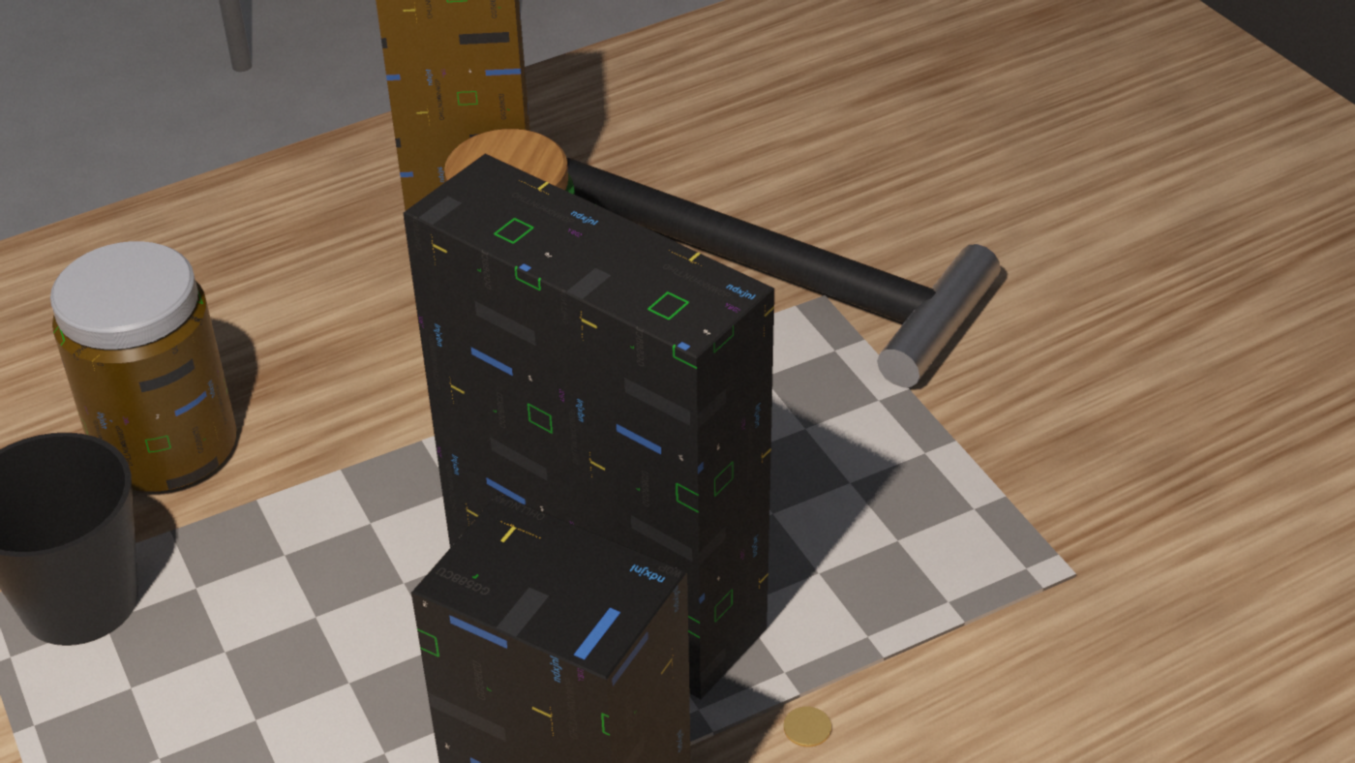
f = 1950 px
Input: Camera-to-coin at pixel (807, 726) range?
a: 50 cm
b: 27 cm
c: 179 cm
d: 95 cm
Output: d
Input: I need to know which of the jar at pixel (144, 361) and the box at pixel (601, 386) is farther from the camera.
a: the box
b: the jar
Output: b
Input: Say the depth of the hammer at pixel (811, 267).
a: 63 cm
b: 117 cm
Output: b
